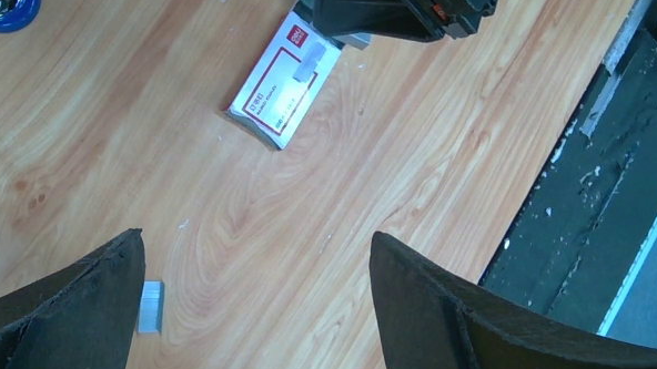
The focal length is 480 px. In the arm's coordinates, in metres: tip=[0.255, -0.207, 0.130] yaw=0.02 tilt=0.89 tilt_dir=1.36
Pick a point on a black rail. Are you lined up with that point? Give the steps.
Black rail: pixel (603, 136)
Going straight down, the gripper lands at: (195, 209)
Gap right in the picture ≈ 0.310 m
Gap up in the picture ≈ 0.051 m
Picture right, in the arm's axes = (cos(yaw), sin(yaw)) = (cos(0.02), sin(0.02)) = (1.000, 0.020)
Picture up, in the arm's axes = (-sin(yaw), cos(yaw)) = (-0.020, 1.000)
Move = gap right × picture right + gap up × picture up = 0.310 × (1.000, 0.020) + 0.051 × (-0.020, 1.000) = (0.309, 0.057) m
New position = tip + move = (0.255, -0.207) + (0.309, 0.057) = (0.564, -0.150) m
Length of the move = √(0.309² + 0.057²) = 0.314 m
Lined up (within 0.02 m)? 0.314 ≥ 0.02, so no
